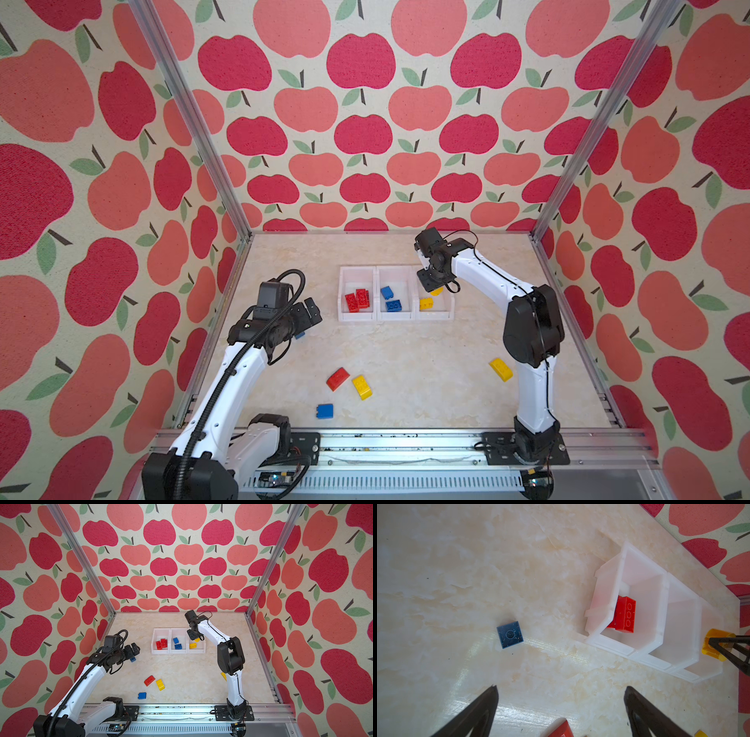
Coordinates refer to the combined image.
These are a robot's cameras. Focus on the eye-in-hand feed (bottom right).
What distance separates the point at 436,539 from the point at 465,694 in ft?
0.721

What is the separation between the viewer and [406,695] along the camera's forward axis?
0.555 ft

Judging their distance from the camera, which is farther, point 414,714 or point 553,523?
point 553,523

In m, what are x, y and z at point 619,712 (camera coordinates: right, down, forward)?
(0.132, 0.197, 0.290)

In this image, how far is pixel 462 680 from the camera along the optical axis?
0.192 m

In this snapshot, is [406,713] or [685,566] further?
[685,566]

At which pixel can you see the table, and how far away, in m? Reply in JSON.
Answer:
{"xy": [506, 707], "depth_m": 0.210}

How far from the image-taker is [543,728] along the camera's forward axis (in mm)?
228

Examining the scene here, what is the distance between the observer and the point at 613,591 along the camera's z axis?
215 mm

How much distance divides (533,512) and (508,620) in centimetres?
20.4

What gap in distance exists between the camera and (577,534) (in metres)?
0.290

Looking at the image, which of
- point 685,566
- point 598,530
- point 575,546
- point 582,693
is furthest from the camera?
point 685,566

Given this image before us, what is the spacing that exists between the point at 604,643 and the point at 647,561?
0.171m

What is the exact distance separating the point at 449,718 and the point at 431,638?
0.355 feet

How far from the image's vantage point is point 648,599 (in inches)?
10.94

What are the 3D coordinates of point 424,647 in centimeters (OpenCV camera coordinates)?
(-18.8, 3.8, 18.0)

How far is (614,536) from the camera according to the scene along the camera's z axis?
33.2 cm

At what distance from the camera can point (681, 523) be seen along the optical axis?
0.427 m
